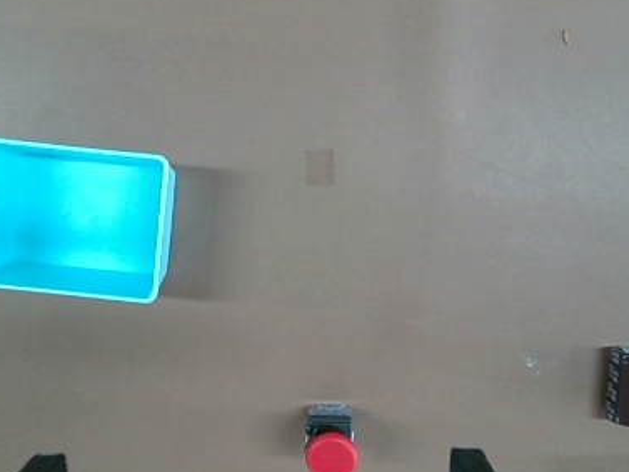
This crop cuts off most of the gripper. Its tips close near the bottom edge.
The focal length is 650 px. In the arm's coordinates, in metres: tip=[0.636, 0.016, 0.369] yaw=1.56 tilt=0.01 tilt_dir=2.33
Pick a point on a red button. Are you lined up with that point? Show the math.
Red button: pixel (329, 452)
Spot straight below the gripper: (288, 261)
Gap right in the image: about 0.029 m
Gap up in the image: about -0.135 m
Image right, in the arm's axes = (cos(yaw), sin(yaw)) = (cos(1.56), sin(1.56)) = (0.011, 1.000)
Image up, in the arm's axes = (-sin(yaw), cos(yaw)) = (-1.000, 0.011)
Move = gap right * image right + gap up * image up = 0.029 * (0.011, 1.000) + (-0.135) * (-1.000, 0.011) = (0.135, 0.028) m
Target = tip + move = (0.636, 0.016) + (0.135, 0.028) = (0.771, 0.044) m
Length of the move = sqrt(0.135^2 + 0.028^2) = 0.138 m
Lined up (within 0.02 m)? 0.138 >= 0.02, so no
